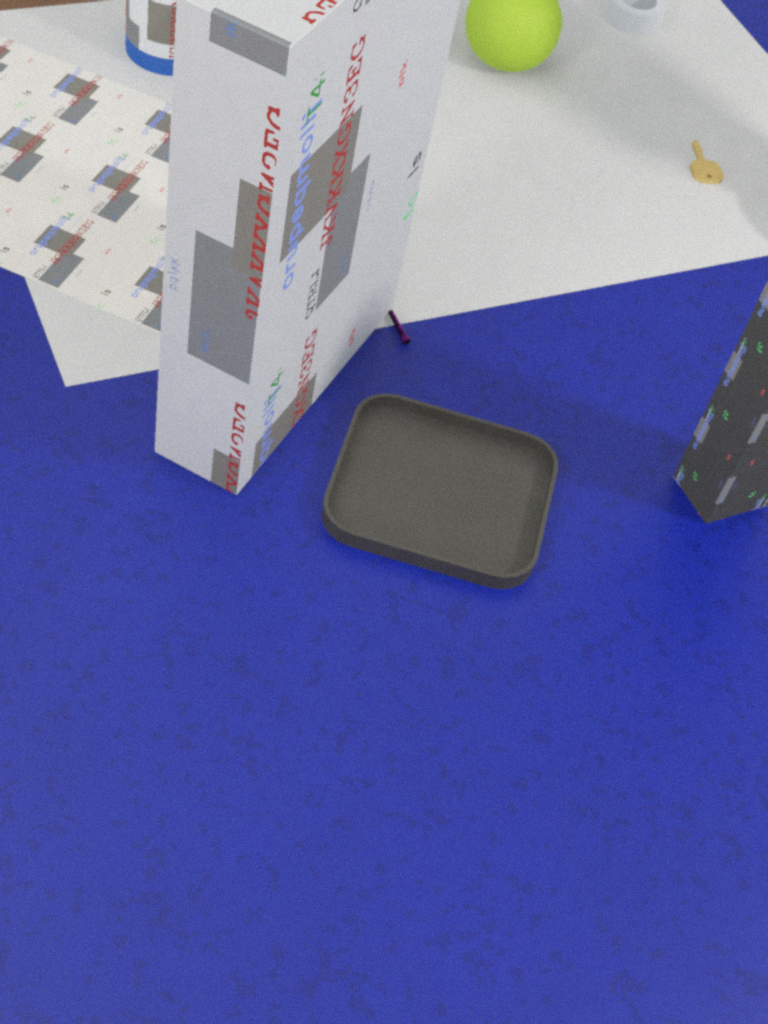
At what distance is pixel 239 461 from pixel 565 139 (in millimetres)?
442

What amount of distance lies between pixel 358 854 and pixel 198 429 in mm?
256

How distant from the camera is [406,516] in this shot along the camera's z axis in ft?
2.808

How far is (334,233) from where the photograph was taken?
784mm

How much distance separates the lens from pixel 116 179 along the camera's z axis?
3.292 ft

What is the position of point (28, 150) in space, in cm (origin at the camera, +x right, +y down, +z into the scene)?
(-24.6, -25.0, 100.8)

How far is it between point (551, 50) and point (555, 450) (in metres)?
0.387

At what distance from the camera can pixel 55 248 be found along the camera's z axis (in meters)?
0.953

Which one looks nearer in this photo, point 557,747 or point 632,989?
point 632,989

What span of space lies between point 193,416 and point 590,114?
1.601 feet

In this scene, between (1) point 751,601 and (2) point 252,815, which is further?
(1) point 751,601

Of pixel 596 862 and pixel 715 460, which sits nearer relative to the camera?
pixel 596 862

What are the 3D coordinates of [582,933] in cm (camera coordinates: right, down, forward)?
(9.7, 20.6, 71.5)

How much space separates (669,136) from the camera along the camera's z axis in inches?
44.65

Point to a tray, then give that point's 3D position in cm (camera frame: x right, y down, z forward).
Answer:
[441,491], at (3.4, -1.2, 87.2)

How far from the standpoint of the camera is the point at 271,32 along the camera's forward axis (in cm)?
61.9

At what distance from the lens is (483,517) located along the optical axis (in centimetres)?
86.4

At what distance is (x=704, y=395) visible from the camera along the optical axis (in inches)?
37.87
